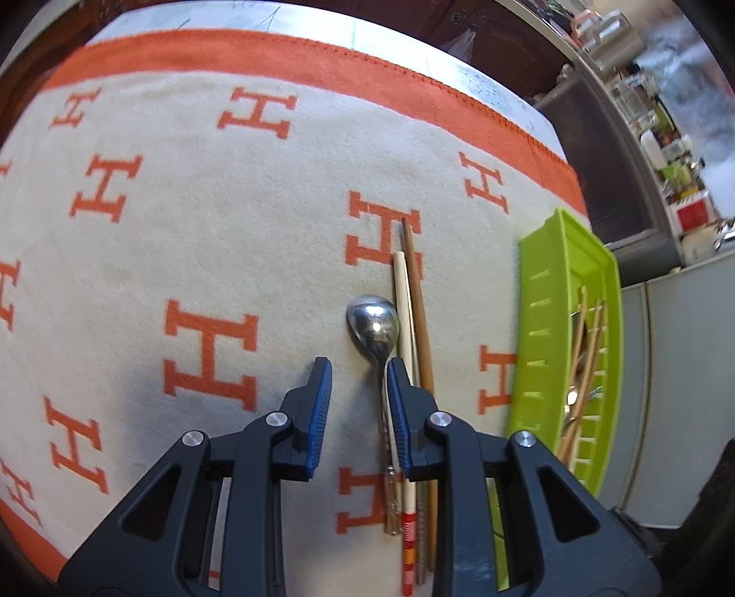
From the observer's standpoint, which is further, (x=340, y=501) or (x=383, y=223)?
(x=383, y=223)

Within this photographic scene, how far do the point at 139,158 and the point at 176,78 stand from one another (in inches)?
3.15

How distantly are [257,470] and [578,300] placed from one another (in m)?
0.287

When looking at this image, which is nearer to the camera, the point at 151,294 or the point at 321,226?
the point at 151,294

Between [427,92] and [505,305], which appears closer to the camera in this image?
[505,305]

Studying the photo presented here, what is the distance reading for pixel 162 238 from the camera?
11.5 centimetres

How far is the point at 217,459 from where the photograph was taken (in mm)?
61

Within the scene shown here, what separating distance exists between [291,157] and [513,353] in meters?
0.191

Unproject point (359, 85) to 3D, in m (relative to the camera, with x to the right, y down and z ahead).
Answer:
(-0.001, -0.159, 0.180)

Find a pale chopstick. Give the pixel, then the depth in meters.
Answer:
(403, 312), 0.147 meters

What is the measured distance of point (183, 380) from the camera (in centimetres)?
10.7

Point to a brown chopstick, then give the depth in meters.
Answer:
[418,294], 0.152 meters

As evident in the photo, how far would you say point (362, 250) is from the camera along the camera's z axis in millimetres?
150

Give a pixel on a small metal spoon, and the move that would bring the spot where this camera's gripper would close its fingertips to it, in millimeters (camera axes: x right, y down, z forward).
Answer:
(373, 323), offset (7, -18, 3)

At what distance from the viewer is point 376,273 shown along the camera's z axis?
0.150 metres

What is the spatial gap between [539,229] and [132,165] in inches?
10.81

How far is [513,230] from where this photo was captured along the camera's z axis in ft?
0.652

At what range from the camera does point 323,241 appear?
144 mm

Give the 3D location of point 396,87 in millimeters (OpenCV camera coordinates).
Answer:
(30, -169, 193)

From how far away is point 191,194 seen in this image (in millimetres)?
124
